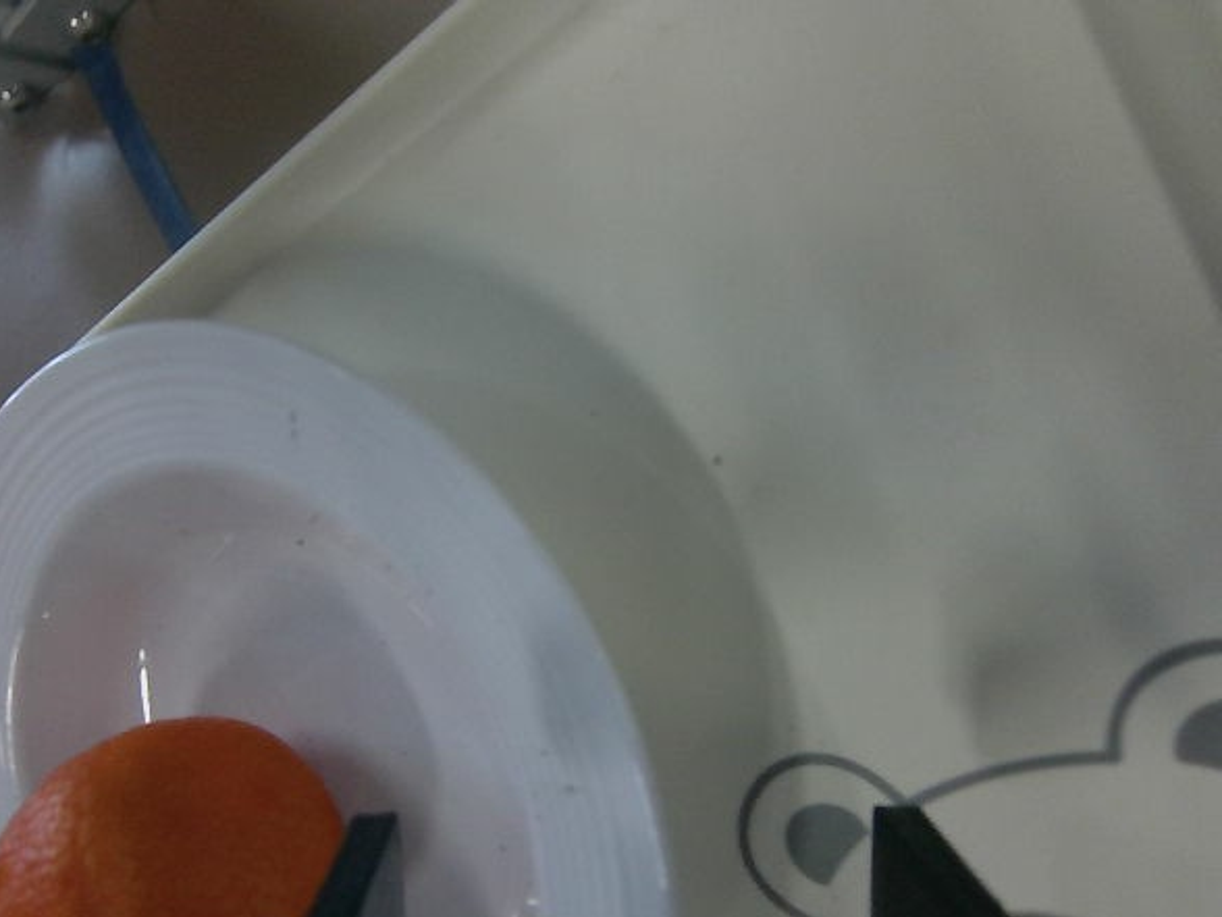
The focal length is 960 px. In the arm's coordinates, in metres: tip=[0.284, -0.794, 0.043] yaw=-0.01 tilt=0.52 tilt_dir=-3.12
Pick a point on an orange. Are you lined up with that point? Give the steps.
Orange: at (190, 832)
Going straight down, the gripper lands at: (647, 841)
Offset right in the picture ≈ -0.098 m
Offset up in the picture ≈ -0.014 m
Picture right, in the arm's axes = (cos(yaw), sin(yaw)) = (cos(-0.01), sin(-0.01)) = (1.000, -0.010)
Picture up, in the arm's axes = (-sin(yaw), cos(yaw)) = (0.010, 1.000)
Move = offset right * picture right + offset up * picture up = -0.098 * (1.000, -0.010) + (-0.014) * (0.010, 1.000) = (-0.098, -0.013) m
Target = tip + move = (0.284, -0.794) + (-0.098, -0.013) = (0.186, -0.807) m
Length of the move = sqrt((-0.098)^2 + (-0.013)^2) = 0.099 m
Lined up (within 0.02 m)? 0.099 >= 0.02, so no
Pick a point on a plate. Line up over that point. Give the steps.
Plate: at (198, 525)
Going straight down, the gripper lands at: (647, 841)
Offset right in the picture ≈ -0.126 m
Offset up in the picture ≈ 0.046 m
Picture right, in the arm's axes = (cos(yaw), sin(yaw)) = (cos(-0.01), sin(-0.01)) = (1.000, -0.010)
Picture up, in the arm's axes = (-sin(yaw), cos(yaw)) = (0.010, 1.000)
Move = offset right * picture right + offset up * picture up = -0.126 * (1.000, -0.010) + 0.046 * (0.010, 1.000) = (-0.126, 0.047) m
Target = tip + move = (0.284, -0.794) + (-0.126, 0.047) = (0.158, -0.747) m
Length of the move = sqrt((-0.126)^2 + 0.047^2) = 0.134 m
Already lined up (within 0.02 m)? 0.134 >= 0.02, so no
